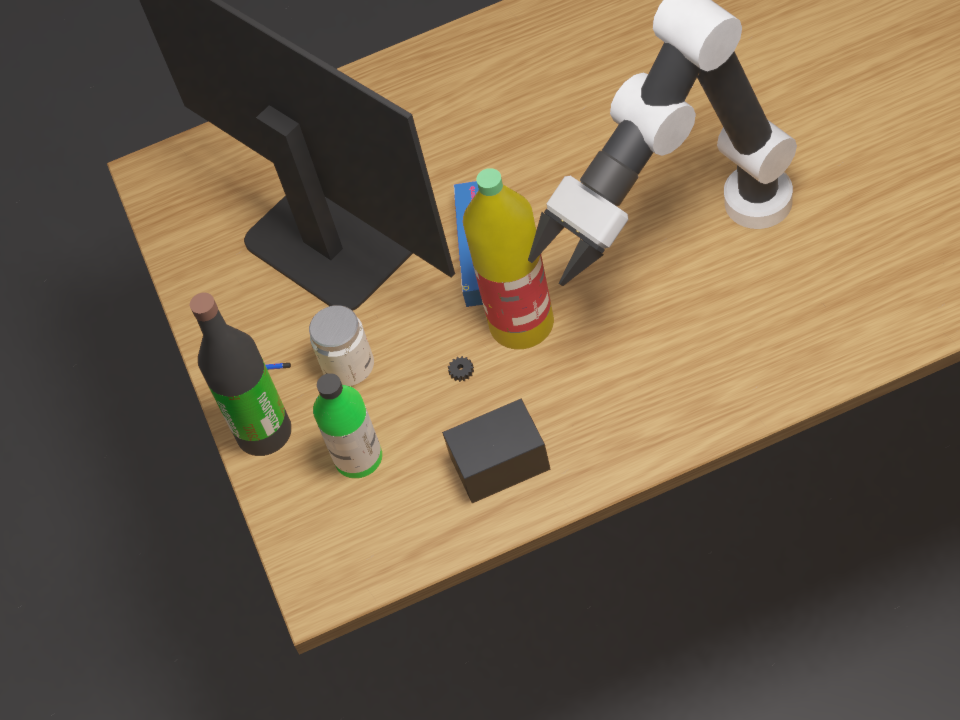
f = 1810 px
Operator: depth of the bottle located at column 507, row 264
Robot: That's 2.25 m.
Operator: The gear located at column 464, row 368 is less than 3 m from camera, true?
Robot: Yes
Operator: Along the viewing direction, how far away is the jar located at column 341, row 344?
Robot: Approximately 2.34 m.
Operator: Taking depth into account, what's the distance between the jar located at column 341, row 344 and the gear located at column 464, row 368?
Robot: Roughly 0.17 m.
